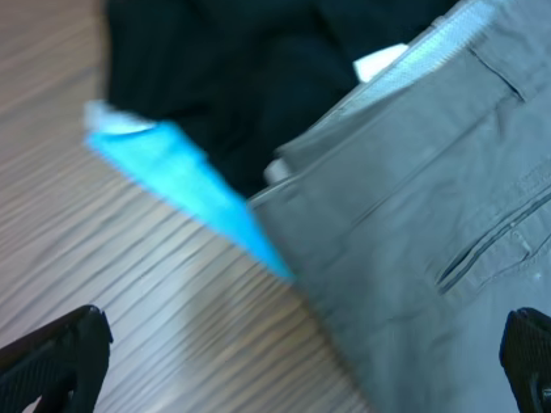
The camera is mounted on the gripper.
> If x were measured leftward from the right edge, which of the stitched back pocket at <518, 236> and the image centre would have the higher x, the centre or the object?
the centre
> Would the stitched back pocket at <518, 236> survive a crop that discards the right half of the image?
no
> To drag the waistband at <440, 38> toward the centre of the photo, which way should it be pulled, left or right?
left
